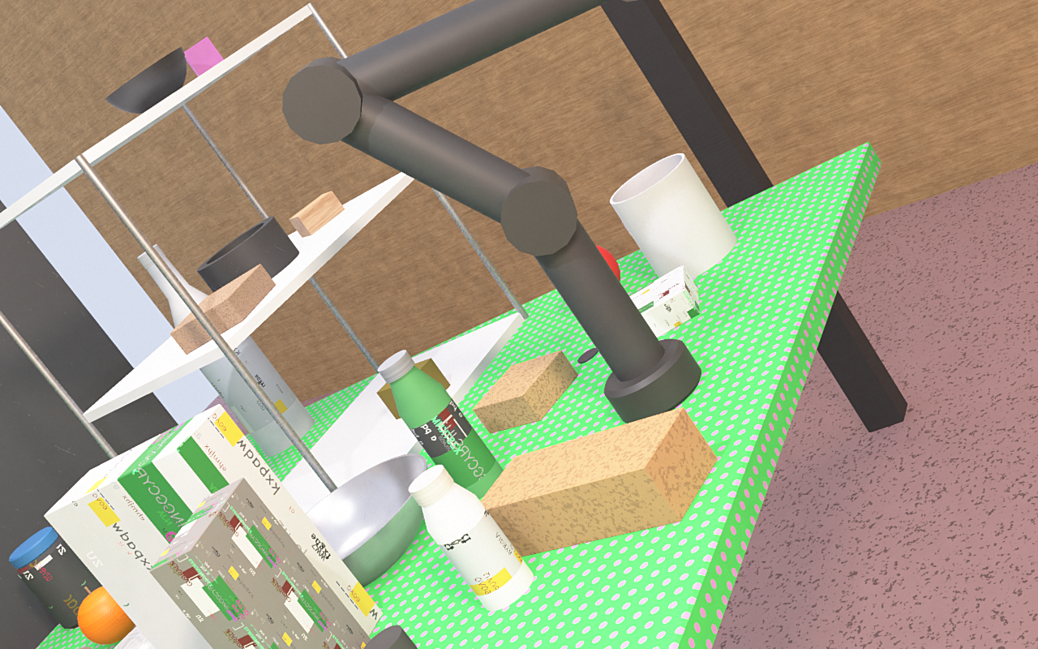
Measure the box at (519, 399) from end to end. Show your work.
True size ≈ 10.4 cm
Edge pixels: (490, 432), (562, 352)
Apparent size = √((562 - 490)² + (432 - 352)²) = 108 px
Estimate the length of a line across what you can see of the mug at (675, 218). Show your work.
True size ≈ 8.6 cm
Edge pixels: (637, 243), (710, 197)
Apparent size = √((710 - 637)² + (243 - 197)²) = 86 px
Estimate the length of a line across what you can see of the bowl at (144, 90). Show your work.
True size ≈ 8.0 cm
Edge pixels: (118, 108), (186, 63)
Apparent size = √((186 - 118)² + (108 - 63)²) = 82 px
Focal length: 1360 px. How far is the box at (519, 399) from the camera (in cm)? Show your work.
Depth = focal length · true size / apparent size = 1360 · 10.4 / 108 = 131.0 cm
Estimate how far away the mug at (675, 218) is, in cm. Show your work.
Depth = focal length · true size / apparent size = 1360 · 8.6 / 86 = 136.0 cm
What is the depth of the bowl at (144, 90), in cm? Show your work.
Depth = focal length · true size / apparent size = 1360 · 8.0 / 82 = 132.7 cm
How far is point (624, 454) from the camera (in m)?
0.952
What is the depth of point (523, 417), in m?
1.276
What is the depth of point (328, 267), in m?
5.440
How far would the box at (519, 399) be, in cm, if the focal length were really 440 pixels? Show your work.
Depth = focal length · true size / apparent size = 440 · 10.4 / 108 = 42.4 cm
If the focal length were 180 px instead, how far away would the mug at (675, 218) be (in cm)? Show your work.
Depth = focal length · true size / apparent size = 180 · 8.6 / 86 = 18.0 cm
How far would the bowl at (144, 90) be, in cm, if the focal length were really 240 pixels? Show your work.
Depth = focal length · true size / apparent size = 240 · 8.0 / 82 = 23.4 cm
